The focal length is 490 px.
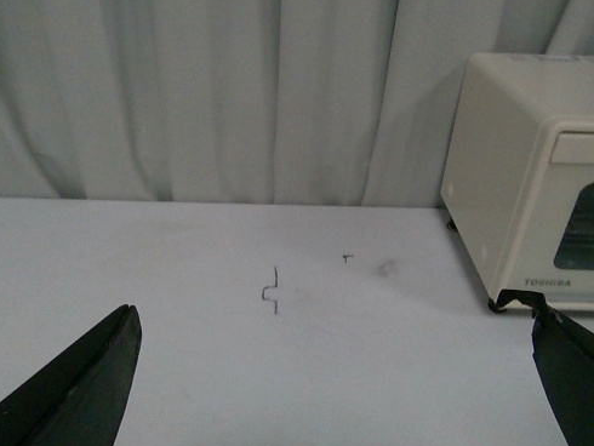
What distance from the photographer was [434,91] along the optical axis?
51.7 centimetres

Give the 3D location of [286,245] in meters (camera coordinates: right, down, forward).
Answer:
(-0.012, 0.025, 0.552)

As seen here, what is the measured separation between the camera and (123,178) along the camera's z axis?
0.58 m

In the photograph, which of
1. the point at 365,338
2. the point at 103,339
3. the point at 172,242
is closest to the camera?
the point at 103,339

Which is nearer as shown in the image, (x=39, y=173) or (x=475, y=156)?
(x=475, y=156)

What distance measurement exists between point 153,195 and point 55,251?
13.2cm

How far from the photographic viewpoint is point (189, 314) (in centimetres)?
46.0

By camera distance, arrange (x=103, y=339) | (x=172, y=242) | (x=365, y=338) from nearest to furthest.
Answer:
(x=103, y=339) < (x=365, y=338) < (x=172, y=242)

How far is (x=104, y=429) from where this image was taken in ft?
0.28

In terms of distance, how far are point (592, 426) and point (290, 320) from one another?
381 millimetres

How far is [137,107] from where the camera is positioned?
53.0 centimetres

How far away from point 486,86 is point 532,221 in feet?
0.46

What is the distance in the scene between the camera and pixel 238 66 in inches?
19.64

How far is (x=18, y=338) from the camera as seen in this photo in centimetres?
42.6

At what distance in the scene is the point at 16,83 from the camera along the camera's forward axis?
0.52 m

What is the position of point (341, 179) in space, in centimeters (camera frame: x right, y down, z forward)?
(5.3, -5.3, 58.9)

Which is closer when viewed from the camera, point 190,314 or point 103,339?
point 103,339

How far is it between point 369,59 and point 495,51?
0.14 m

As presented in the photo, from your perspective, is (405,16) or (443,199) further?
(443,199)

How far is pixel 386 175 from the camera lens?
1.913ft

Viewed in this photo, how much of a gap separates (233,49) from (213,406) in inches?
13.36

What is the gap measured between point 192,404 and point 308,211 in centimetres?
29.8

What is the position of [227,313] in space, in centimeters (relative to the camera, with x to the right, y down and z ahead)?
(-6.6, 8.6, 46.2)
